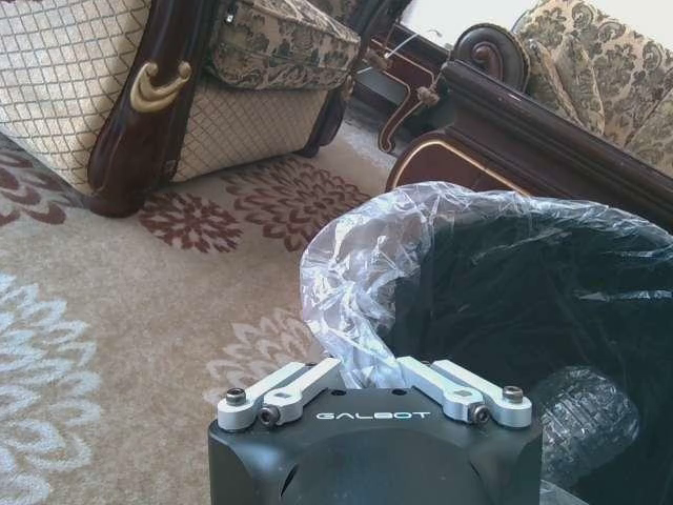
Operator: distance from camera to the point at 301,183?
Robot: 1.281 m
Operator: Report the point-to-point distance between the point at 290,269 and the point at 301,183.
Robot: 0.454 m
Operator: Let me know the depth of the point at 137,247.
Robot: 0.752 m
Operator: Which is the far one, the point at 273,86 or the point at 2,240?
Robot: the point at 273,86
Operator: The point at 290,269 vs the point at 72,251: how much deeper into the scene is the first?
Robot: 0.228 m
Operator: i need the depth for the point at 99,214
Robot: 0.775 m
